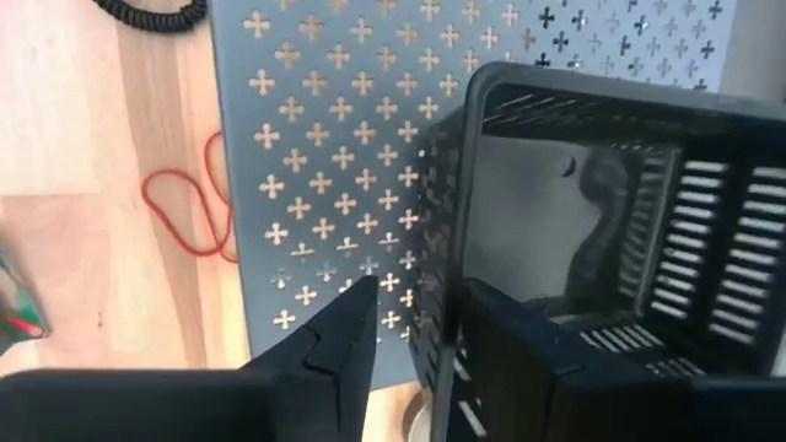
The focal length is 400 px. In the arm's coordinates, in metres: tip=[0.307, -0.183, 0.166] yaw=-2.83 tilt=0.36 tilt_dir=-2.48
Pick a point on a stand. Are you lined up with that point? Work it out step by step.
Stand: pixel (345, 161)
Going straight down, the gripper lands at: (427, 291)
Gap right in the image ≈ -0.014 m
Gap up in the image ≈ 0.033 m
Image right, in the arm's axes = (cos(yaw), sin(yaw)) = (cos(-2.83), sin(-2.83)) = (-0.952, -0.307)
Image up, in the arm's axes = (-sin(yaw), cos(yaw)) = (0.307, -0.952)
Move = gap right × image right + gap up × image up = -0.014 × (-0.952, -0.307) + 0.033 × (0.307, -0.952) = (0.023, -0.027) m
Target = tip + move = (0.307, -0.183) + (0.023, -0.027) = (0.330, -0.210) m
Length of the move = √(0.023² + (-0.027)²) = 0.035 m
Lined up (within 0.02 m)? 0.035 ≥ 0.02, so no
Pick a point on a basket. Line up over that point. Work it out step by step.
Basket: pixel (688, 247)
Going straight down, the gripper lands at: (427, 291)
Gap right in the image ≈ 0.135 m
Gap up in the image ≈ -0.007 m (as if seen from straight overhead; perspective puts the point's pixel above the landing spot)
Image right, in the arm's axes = (cos(yaw), sin(yaw)) = (cos(-2.83), sin(-2.83)) = (-0.952, -0.307)
Image up, in the arm's axes = (-sin(yaw), cos(yaw)) = (0.307, -0.952)
Move = gap right × image right + gap up × image up = 0.135 × (-0.952, -0.307) + (-0.007) × (0.307, -0.952) = (-0.131, -0.035) m
Target = tip + move = (0.307, -0.183) + (-0.131, -0.035) = (0.176, -0.218) m
Length of the move = √((-0.131)² + (-0.035)²) = 0.136 m
Lined up already (within 0.02 m)? 0.136 ≥ 0.02, so no
